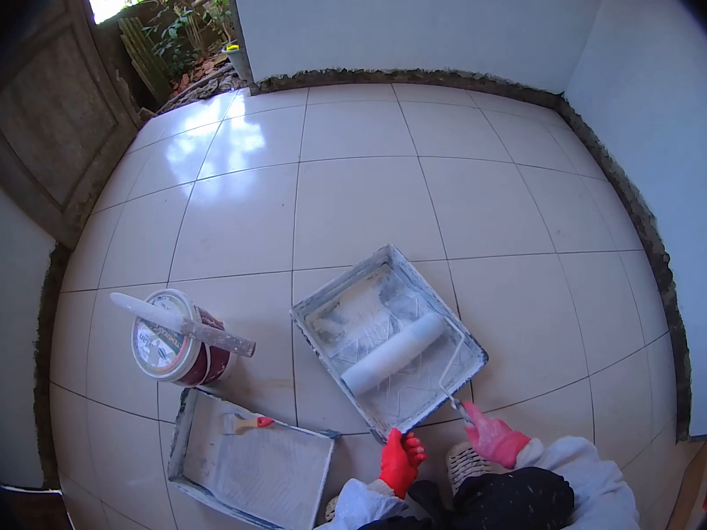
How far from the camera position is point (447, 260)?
0.69 meters

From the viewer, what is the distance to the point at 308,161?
0.85 metres

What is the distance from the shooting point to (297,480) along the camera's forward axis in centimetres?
42.7

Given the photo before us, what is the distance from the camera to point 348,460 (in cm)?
47.0

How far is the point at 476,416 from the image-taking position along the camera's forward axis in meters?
0.39

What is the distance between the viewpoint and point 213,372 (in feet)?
1.58

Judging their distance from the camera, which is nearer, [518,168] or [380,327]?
[380,327]

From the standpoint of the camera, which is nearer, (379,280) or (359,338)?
(359,338)

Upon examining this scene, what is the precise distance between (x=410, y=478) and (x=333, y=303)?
1.374 feet

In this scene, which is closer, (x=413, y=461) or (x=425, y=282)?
(x=413, y=461)

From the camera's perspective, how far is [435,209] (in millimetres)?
766

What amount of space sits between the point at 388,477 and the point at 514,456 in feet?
0.69

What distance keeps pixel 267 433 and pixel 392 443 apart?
0.27m

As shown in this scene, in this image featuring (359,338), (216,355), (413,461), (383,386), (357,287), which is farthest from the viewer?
(357,287)

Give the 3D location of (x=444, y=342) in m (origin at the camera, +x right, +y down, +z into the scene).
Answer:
(0.197, 0.169, 0.556)

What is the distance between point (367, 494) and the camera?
1.013 feet

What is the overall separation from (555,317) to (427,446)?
489 mm

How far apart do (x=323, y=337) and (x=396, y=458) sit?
311mm

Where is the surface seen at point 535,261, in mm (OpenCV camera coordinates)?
(538, -15, 677)

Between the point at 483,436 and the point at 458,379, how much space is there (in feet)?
0.53

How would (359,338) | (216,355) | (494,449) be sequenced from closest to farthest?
(494,449) < (216,355) < (359,338)

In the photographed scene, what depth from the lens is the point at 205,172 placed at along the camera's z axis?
2.61 m

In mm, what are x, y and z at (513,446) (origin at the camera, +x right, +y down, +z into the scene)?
(247, 281, 301)
